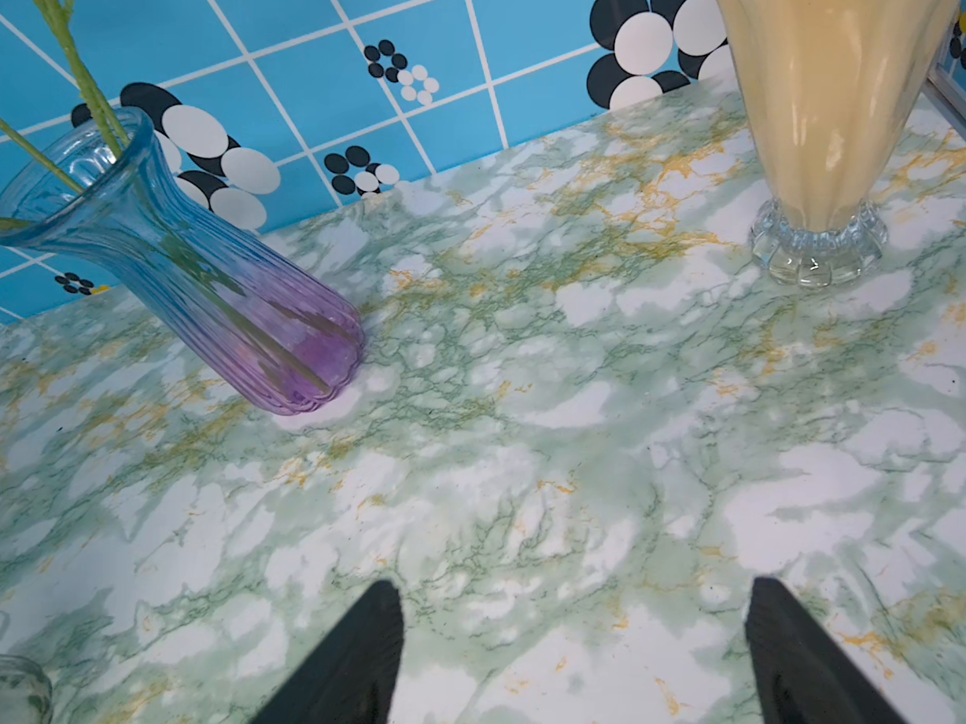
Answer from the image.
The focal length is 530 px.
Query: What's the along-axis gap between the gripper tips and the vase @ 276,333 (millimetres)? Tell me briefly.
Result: About 272 millimetres, forward only.
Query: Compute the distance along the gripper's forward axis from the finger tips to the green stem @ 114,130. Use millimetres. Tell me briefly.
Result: Around 237 millimetres forward.
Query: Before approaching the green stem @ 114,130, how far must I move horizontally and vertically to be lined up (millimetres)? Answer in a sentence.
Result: You'd go 250 millimetres to the left and 40 millimetres up.
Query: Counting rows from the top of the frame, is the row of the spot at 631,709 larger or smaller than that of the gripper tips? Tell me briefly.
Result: The row number is larger for the spot at 631,709.
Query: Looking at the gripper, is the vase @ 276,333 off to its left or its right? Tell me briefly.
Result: My answer: left.
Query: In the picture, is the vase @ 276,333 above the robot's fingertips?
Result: Yes.
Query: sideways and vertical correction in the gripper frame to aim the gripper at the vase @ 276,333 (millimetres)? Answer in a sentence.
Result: The in-plane displacement from the gripper axis to the vase @ 276,333 amounts to 210 millimetres to the left and 98 millimetres down.
